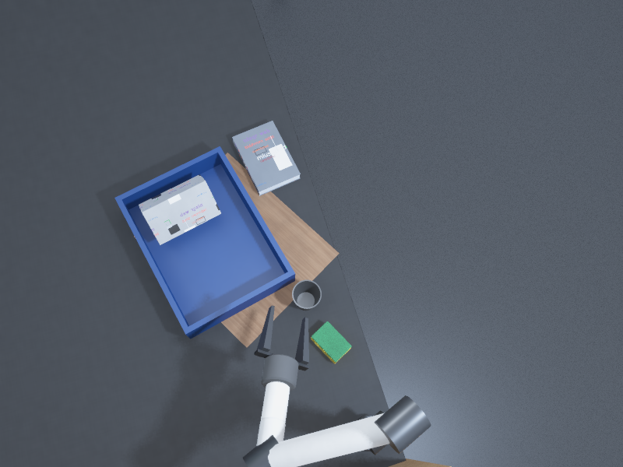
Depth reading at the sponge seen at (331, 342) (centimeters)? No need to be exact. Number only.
147
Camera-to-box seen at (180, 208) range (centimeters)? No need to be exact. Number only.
151
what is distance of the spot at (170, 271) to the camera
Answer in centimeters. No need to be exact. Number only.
155
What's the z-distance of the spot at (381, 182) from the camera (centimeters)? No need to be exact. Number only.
262
